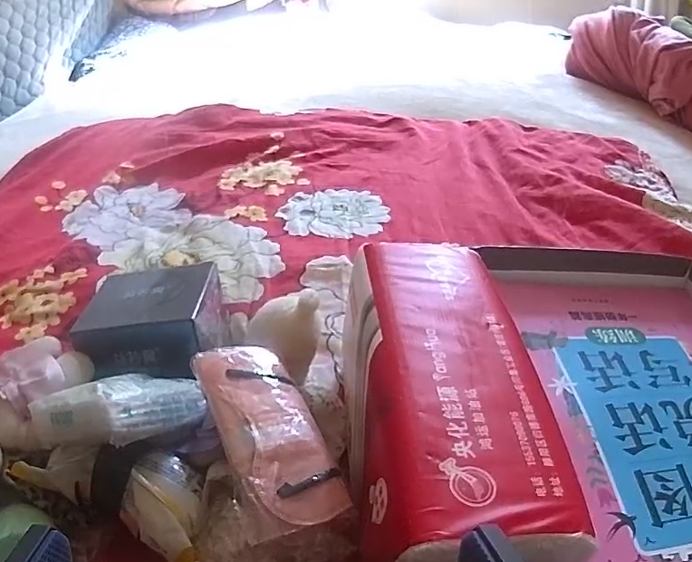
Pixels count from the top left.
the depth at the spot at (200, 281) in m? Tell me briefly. It's roughly 0.31 meters from the lens.
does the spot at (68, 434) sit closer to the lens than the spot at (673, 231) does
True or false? True.
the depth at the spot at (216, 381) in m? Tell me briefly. 0.23 meters, roughly.
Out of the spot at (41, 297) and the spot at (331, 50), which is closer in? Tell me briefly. The closer one is the spot at (41, 297).
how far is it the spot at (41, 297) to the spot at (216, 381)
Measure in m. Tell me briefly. roughly 0.26 meters
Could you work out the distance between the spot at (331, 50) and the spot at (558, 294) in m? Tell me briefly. I'd say 1.02 meters.
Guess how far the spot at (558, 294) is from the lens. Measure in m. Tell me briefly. Depth: 0.40 meters.
